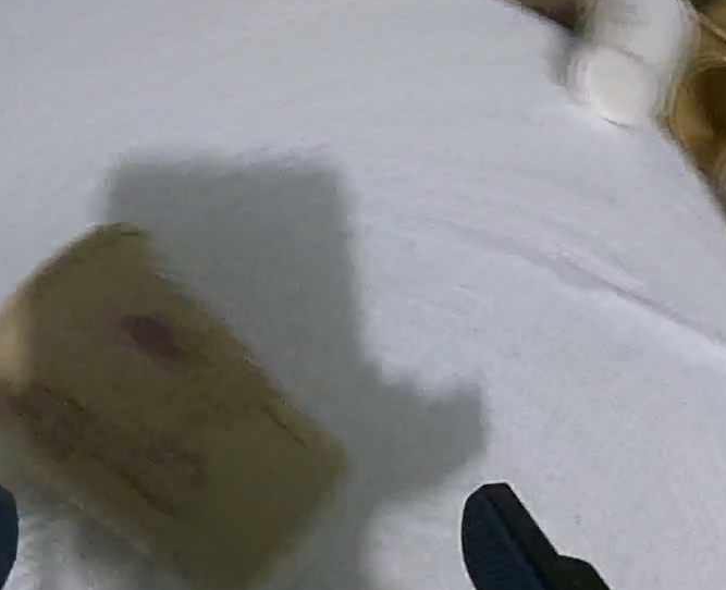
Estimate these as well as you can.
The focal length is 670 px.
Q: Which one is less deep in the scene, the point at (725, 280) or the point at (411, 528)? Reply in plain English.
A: Between the point at (725, 280) and the point at (411, 528), the one that comes first in depth is the point at (411, 528).
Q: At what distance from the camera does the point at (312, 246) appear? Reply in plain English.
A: The distance from the camera to the point at (312, 246) is 267 mm.
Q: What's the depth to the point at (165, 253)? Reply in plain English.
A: The estimated depth of the point at (165, 253) from the camera is 245 mm.
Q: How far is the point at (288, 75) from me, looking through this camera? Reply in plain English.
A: Relative to the camera, the point at (288, 75) sits at a depth of 322 mm.
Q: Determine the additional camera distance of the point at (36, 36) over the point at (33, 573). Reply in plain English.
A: Along the depth axis, the point at (36, 36) lies beyond the point at (33, 573) by 122 mm.
